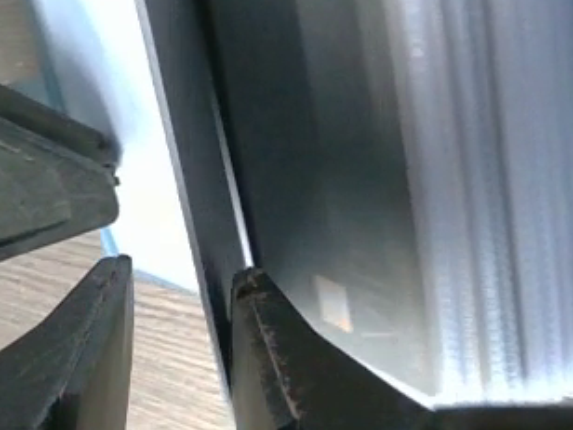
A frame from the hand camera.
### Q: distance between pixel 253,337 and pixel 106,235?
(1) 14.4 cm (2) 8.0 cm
(1) 14.4 cm

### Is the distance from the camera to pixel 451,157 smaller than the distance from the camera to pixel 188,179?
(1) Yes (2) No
(1) Yes

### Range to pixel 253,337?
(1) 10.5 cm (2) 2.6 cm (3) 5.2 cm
(1) 10.5 cm

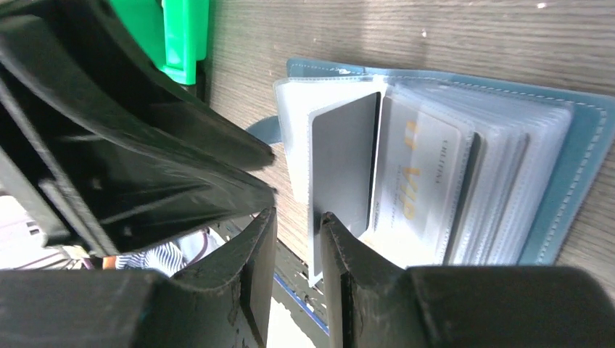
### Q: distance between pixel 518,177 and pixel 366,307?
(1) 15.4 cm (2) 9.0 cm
(2) 9.0 cm

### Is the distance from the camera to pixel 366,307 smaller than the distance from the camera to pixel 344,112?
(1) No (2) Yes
(2) Yes

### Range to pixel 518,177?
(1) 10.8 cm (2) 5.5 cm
(1) 10.8 cm

